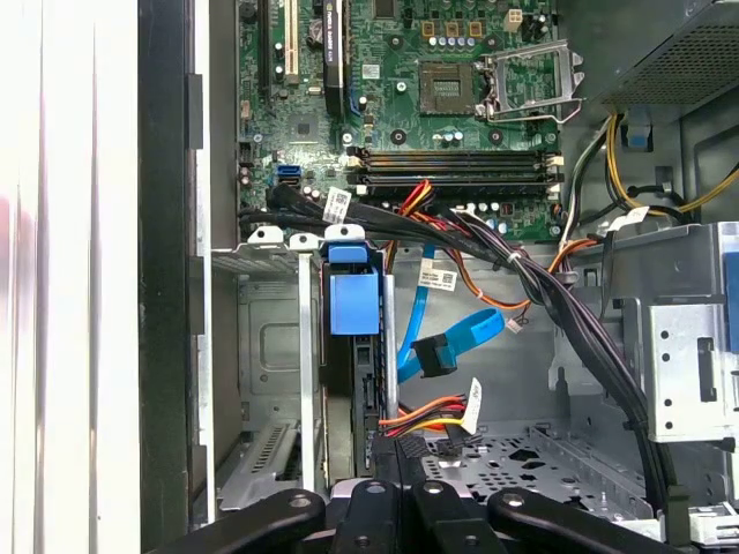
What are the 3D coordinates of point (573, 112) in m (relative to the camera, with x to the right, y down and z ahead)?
(0.153, -0.126, 0.337)

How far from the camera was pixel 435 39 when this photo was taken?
1.137 feet

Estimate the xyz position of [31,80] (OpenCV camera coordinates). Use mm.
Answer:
(-264, -159, 358)

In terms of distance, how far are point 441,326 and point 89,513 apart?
0.305 m

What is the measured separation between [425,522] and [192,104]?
175 mm

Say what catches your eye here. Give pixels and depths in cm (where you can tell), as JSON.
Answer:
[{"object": "loose blue wire plug", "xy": [439, 358]}, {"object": "red-yellow-black wire plug", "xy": [430, 421]}, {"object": "disk", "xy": [360, 381], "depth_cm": 20.6}]

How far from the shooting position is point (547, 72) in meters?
0.355

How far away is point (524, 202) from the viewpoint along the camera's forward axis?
35.2 centimetres

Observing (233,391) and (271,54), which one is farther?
(271,54)

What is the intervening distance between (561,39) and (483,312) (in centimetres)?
26.2

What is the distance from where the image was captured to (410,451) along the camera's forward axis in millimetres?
156

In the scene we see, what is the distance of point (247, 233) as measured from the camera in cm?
33.5

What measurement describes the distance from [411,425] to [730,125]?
0.325 m

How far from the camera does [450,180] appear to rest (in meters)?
0.336

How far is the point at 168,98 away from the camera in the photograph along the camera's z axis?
0.602 ft

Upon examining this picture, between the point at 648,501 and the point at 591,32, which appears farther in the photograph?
the point at 591,32

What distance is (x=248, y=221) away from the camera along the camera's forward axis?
30.5 cm

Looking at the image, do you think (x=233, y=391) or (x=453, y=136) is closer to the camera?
(x=233, y=391)
